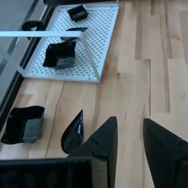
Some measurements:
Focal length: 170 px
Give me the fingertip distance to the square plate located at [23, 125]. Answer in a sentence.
The straight-line distance between the gripper tips and the square plate located at [23, 125] is 15.0 in.
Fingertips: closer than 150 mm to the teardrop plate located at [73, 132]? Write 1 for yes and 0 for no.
0
